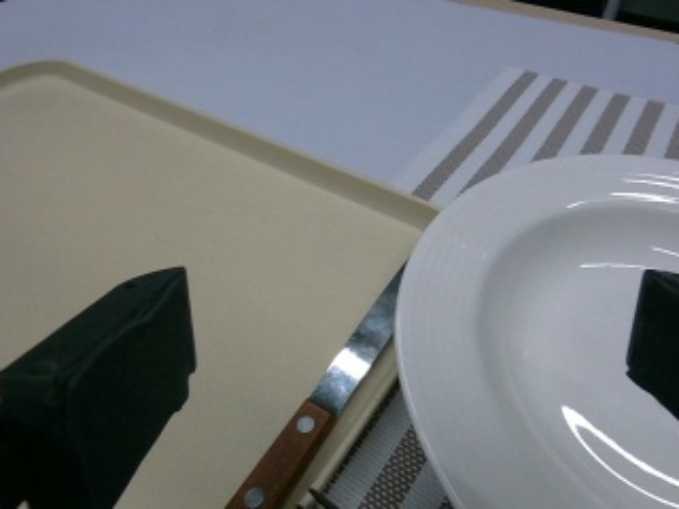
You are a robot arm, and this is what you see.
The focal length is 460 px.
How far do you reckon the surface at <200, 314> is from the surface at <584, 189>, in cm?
18.5

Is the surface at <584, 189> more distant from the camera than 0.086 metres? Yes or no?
yes

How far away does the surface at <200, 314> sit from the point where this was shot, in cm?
20.9

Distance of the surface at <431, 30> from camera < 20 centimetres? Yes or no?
no

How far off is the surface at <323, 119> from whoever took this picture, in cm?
31.9

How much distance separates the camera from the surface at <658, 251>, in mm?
200

